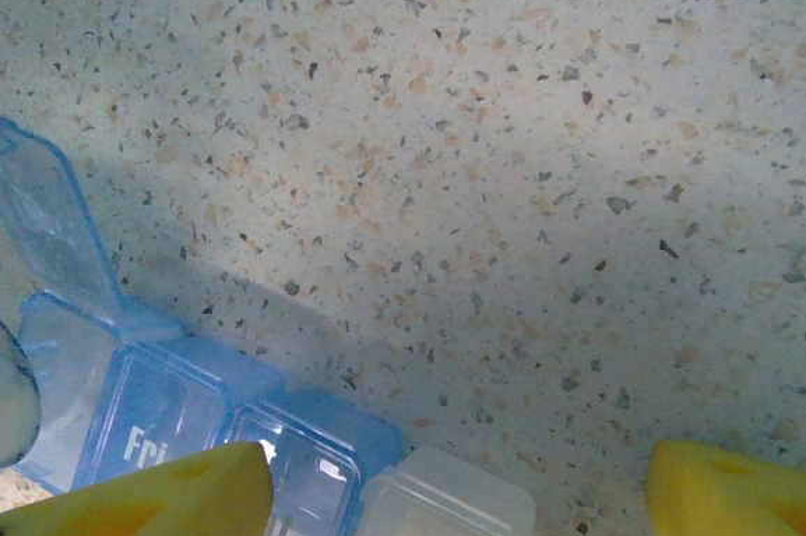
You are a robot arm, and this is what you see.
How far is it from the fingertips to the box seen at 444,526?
0.9 cm.
